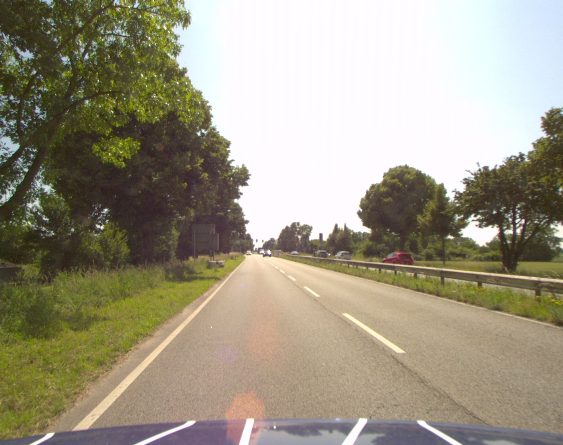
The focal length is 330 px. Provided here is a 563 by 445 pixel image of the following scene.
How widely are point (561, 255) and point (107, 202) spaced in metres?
99.5

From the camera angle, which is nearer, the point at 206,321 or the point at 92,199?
the point at 206,321

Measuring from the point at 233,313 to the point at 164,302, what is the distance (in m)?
2.81

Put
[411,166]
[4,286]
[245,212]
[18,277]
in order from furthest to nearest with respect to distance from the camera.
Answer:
[245,212], [411,166], [18,277], [4,286]

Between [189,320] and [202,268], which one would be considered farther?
[202,268]

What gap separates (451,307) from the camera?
30.5 ft

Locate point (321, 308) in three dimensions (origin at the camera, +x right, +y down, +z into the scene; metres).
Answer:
(1.07, 2.43, 9.27)

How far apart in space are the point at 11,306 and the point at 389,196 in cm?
5086

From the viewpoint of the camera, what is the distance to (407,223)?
49.5 m

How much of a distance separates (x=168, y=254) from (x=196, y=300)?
39.0m

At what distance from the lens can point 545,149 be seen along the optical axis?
19.0 meters

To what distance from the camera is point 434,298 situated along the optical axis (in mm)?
10953

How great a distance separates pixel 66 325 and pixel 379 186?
51.3 m

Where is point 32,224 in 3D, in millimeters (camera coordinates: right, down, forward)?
(-7125, 50, 8904)

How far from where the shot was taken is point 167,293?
1210cm

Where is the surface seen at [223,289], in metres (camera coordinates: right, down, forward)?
(-2.56, 2.92, 14.15)

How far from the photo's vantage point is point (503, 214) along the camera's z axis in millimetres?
27625

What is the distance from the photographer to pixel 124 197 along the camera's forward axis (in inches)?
728

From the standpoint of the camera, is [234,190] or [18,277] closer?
[234,190]

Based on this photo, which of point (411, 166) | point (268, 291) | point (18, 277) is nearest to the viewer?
point (268, 291)

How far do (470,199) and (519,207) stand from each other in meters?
5.23

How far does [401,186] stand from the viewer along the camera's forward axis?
5155 cm

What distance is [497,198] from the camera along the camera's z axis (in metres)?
27.1
